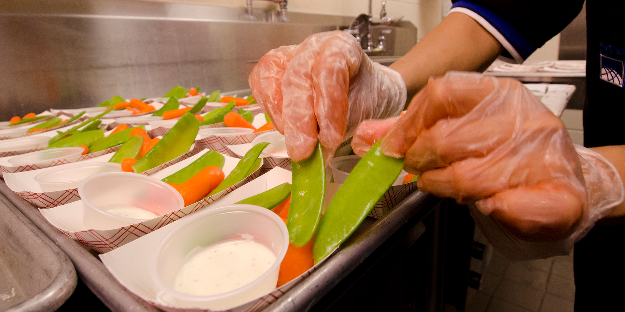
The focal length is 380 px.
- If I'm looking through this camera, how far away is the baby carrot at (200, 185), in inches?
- 11.1 inches, roughly.
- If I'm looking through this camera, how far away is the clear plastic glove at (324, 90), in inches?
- 10.6 inches, roughly.
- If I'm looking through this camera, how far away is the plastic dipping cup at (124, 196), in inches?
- 10.7 inches, roughly.
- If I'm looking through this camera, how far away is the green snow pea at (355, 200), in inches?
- 9.0 inches, roughly.
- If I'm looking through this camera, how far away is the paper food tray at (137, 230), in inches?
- 8.9 inches, roughly.
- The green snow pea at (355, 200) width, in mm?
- Around 23 millimeters, I'd say.
